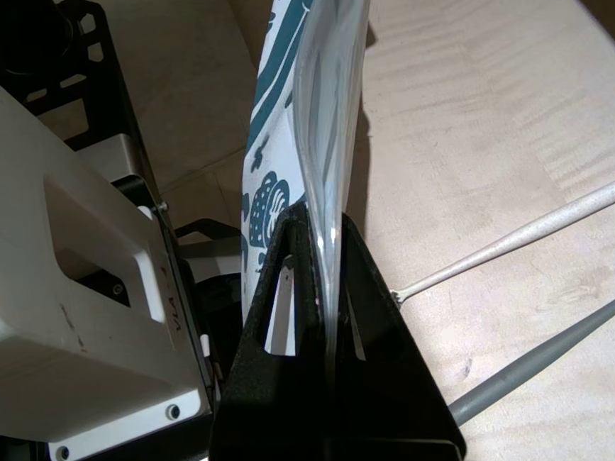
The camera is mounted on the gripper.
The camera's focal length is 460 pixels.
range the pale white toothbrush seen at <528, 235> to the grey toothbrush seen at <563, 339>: 2.2 inches
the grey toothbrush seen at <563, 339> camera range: 9.6 inches
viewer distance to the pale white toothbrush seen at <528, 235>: 10.3 inches
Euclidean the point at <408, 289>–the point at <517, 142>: 4.5 inches
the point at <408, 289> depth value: 10.5 inches
